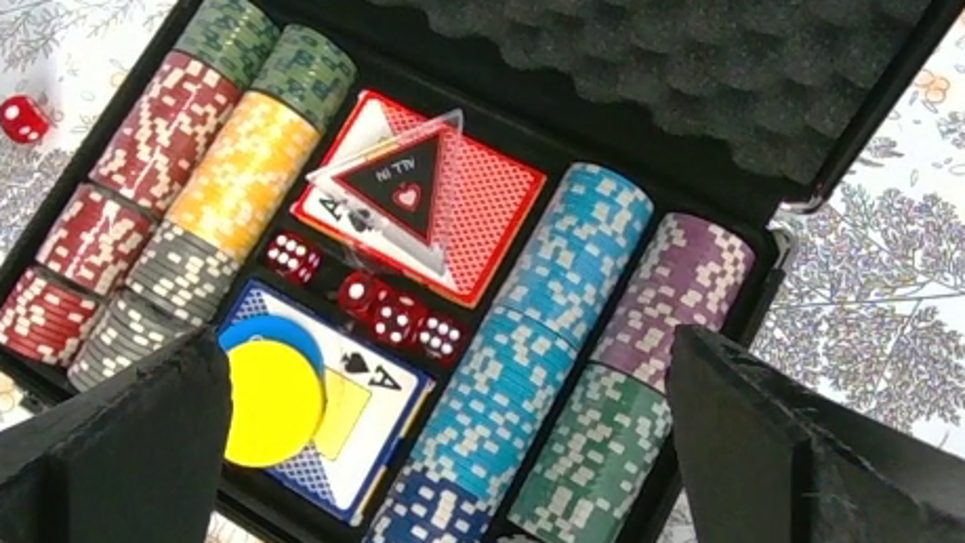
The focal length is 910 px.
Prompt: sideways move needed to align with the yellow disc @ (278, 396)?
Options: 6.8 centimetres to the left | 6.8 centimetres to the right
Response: 6.8 centimetres to the left

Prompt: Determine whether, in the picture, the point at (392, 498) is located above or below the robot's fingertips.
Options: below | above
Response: below

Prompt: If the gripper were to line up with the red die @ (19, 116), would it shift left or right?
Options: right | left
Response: left

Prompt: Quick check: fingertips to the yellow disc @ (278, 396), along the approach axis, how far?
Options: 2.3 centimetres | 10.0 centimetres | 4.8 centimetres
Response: 10.0 centimetres

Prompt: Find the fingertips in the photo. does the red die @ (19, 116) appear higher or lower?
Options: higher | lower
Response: higher

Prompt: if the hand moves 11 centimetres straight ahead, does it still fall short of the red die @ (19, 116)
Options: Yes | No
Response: Yes

